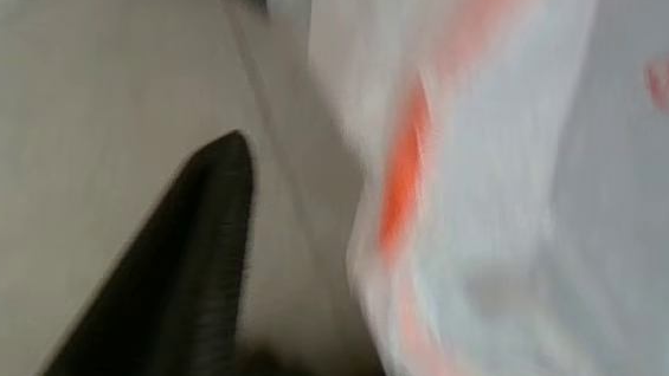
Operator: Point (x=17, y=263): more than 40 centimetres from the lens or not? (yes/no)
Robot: yes
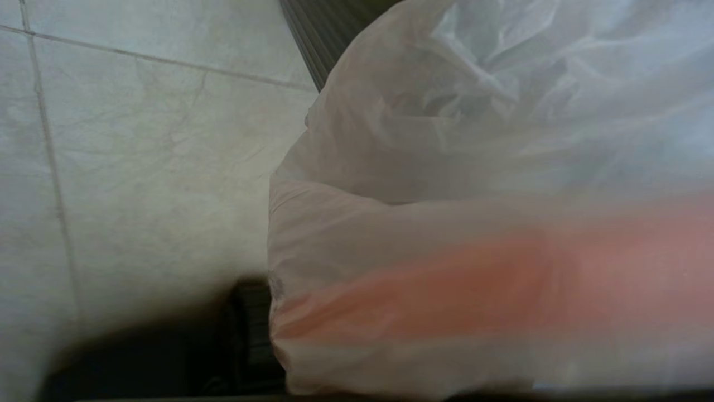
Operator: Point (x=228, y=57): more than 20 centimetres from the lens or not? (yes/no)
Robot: yes
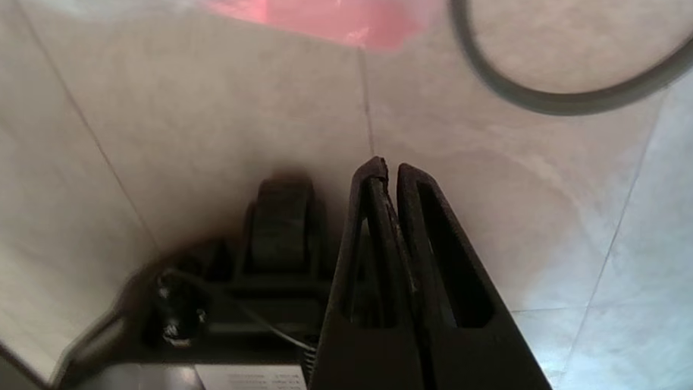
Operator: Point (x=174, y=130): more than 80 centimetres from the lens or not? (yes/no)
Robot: no
